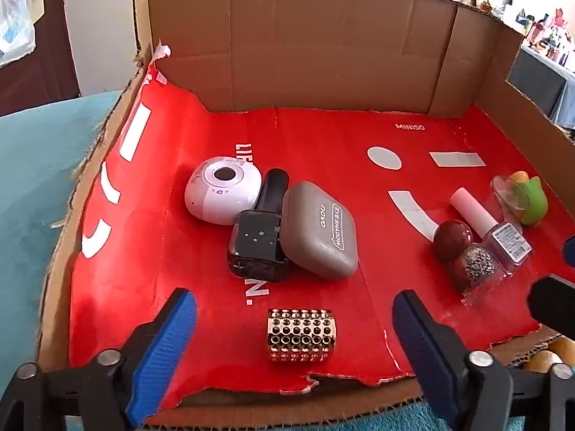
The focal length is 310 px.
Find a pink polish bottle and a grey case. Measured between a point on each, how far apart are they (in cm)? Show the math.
Pink polish bottle: pixel (502, 239), depth ~ 18.3 cm
Grey case: pixel (319, 241), depth ~ 15.3 cm
Offset across the image ~ 13.4 cm
Depth offset = 18.3 - 15.3 = 3.0 cm
Total distance = sqrt(offset across the image**2 + depth offset**2) = sqrt(13.4**2 + 3.0**2) = 13.7 cm
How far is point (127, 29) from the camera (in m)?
1.011
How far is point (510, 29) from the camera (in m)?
0.228
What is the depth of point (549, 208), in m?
0.220
